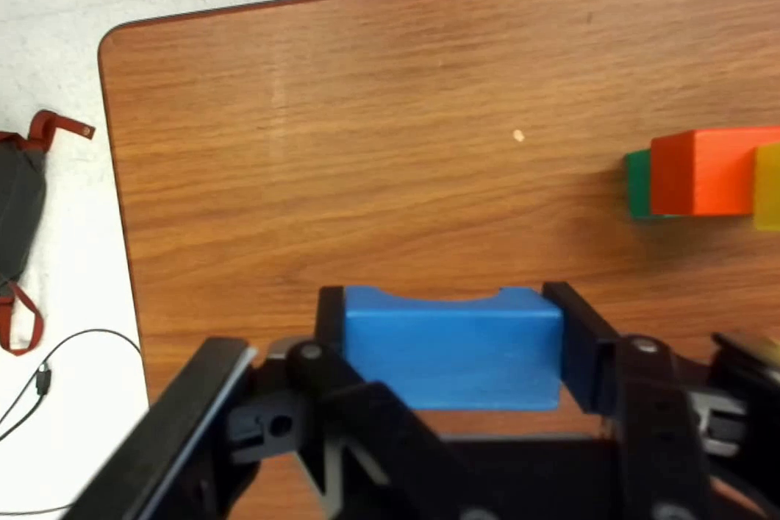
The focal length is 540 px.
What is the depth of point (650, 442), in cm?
8.5
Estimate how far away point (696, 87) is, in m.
0.24
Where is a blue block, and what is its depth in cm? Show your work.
Position in the image: (463, 355)
Opposite edges: (452, 409), (453, 301)
Size in pixels = √((453 − 452)² + (409 − 301)²) = 108 px
Actual size ≈ 2.9 cm
Distance from the camera = focal length × actual size ÷ size in pixels = 540 × 2.9 ÷ 108 = 14.5 cm
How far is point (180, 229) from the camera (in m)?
0.25
